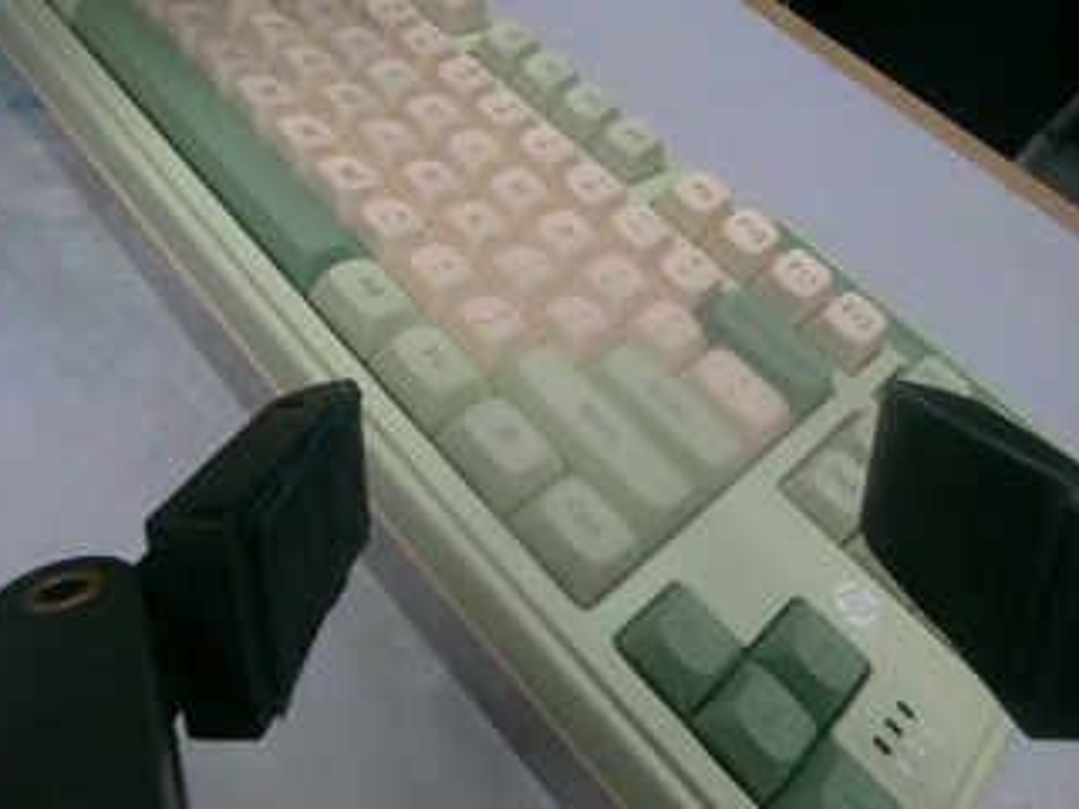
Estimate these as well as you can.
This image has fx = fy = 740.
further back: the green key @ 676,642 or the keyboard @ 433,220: The keyboard.
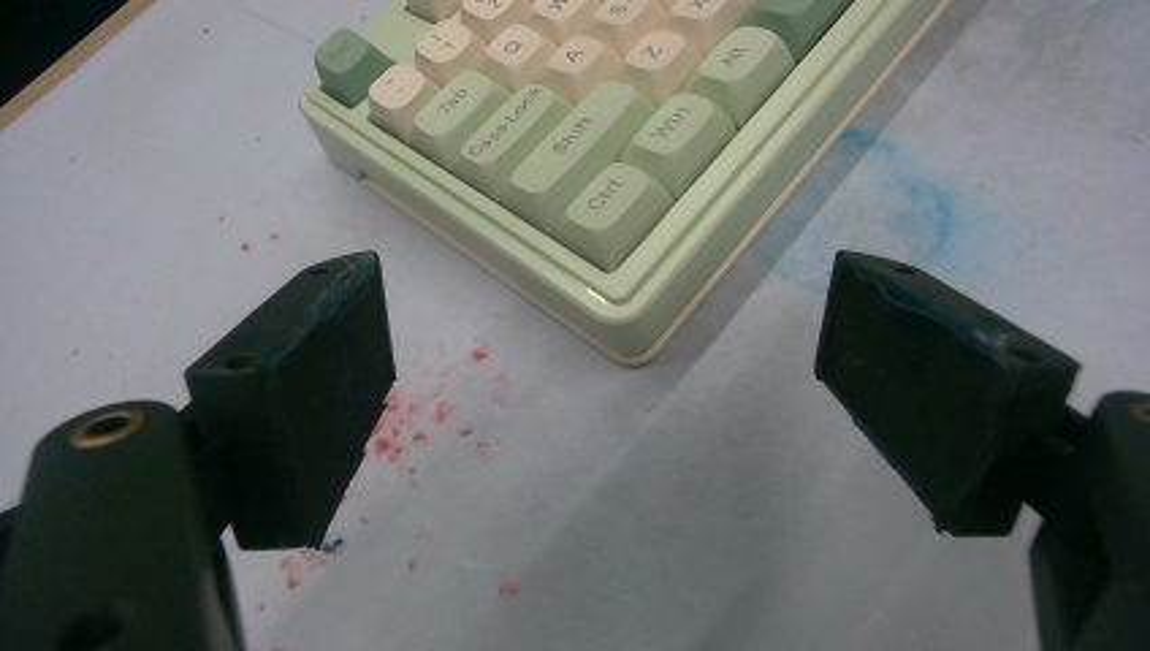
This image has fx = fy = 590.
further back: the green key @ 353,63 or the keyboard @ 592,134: The green key.
